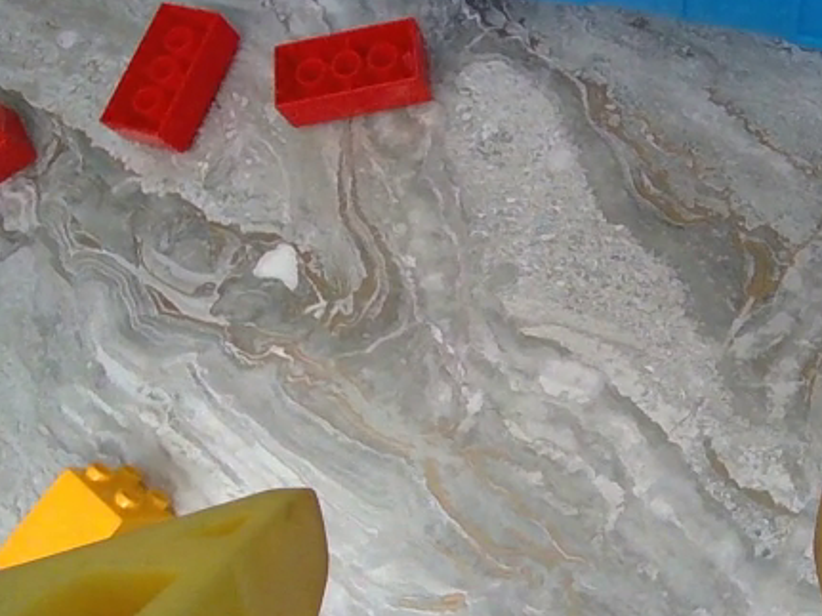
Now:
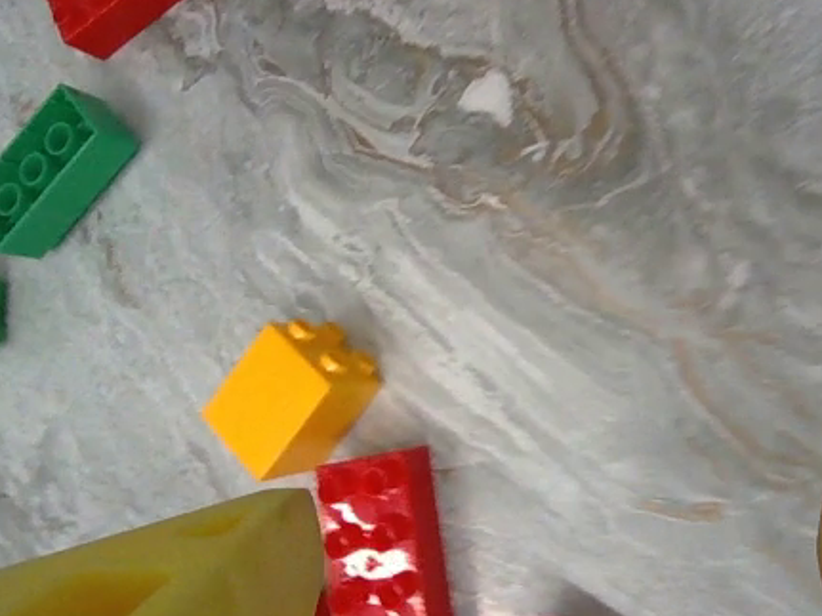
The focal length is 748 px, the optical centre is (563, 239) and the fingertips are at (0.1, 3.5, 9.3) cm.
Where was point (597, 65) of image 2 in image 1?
[367, 240]
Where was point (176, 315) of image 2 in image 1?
out of view
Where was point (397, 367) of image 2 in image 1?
[190, 501]
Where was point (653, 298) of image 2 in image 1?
[409, 426]
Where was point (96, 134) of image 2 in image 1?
out of view
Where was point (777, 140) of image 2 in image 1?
[503, 295]
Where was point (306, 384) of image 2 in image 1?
[99, 522]
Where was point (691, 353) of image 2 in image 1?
[438, 470]
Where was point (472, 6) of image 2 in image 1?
[267, 192]
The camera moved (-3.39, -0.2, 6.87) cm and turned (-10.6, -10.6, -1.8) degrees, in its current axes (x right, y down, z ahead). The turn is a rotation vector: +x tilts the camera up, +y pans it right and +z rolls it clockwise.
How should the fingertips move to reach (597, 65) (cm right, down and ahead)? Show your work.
Match in image 1: (367, 240)
Lens distortion: small
Without the rotation = (367, 240) rotated by (10.6, 10.6, 1.8) degrees = (510, 98)
Parallax in x = 510 - 597 = -87 px
Pixels from centre = 510 - 563 = -53 px
Depth = (focal length * move right - pixels from centre * move ahead) / parallax = (748 * (-3.39) - (-53) * 6.87) / (-87) = (-2535.72 - (-364.11)) / (-87) = -2171.61 / (-87) = 25.0 cm
Right of the camera = (x - centre x) * depth / focal length = (597 - 563) * 25.0 / 748 = 1.1 cm
Down from the camera = (y - centre y) * depth / focal length = (65 - 239) * 25.0 / 748 = -5.8 cm
Offset = (right, down, depth) - fingertips = (1.1, -5.8, 25.0) - (0.1, 3.5, 9.3) = (1.0, -9.3, 15.7) cm
If I closed now, would that point be between the fingertips? no
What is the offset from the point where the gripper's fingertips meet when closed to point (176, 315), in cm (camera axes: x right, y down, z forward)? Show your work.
Match in image 1: out of view, so can't triangulate
Depth by eye ~ 28.4 cm
Right of the camera = (x - centre x) * depth / focal length = (176 - 563) * 28.4 / 748 = -14.7 cm
Down from the camera = (y - centre y) * depth / focal length = (315 - 239) * 28.4 / 748 = 2.9 cm
Offset = (right, down, depth) - fingertips = (-14.7, 2.9, 28.4) - (0.1, 3.5, 9.3) = (-14.8, -0.6, 19.1) cm
If I closed now, would that point be between the fingertips? no
